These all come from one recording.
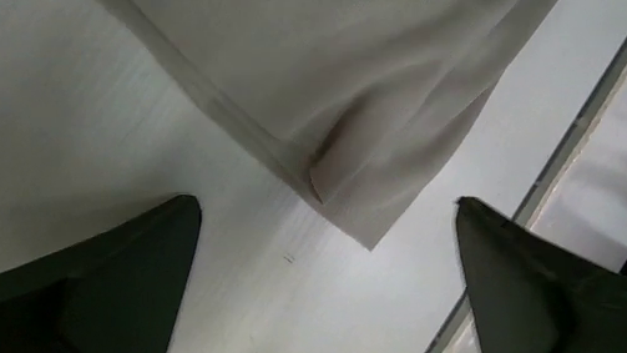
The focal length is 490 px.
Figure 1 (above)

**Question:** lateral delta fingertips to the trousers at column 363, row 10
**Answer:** right by 1.2 centimeters

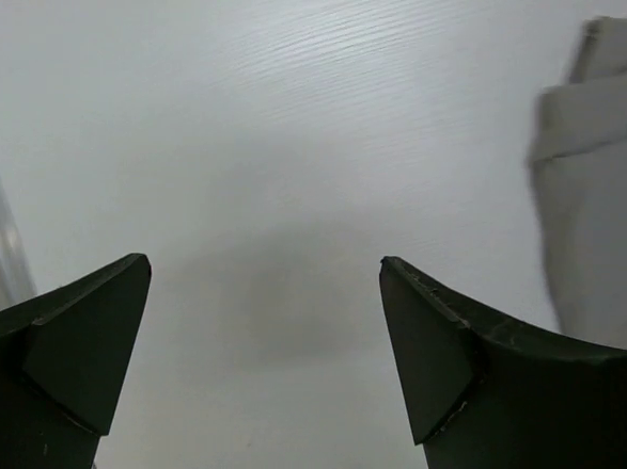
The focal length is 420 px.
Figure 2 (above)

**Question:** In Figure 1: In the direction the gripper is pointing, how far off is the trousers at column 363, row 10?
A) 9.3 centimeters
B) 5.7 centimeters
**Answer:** B

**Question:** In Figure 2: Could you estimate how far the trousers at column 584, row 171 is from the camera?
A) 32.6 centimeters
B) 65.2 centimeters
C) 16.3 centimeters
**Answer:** A

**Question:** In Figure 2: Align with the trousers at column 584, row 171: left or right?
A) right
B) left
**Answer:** A

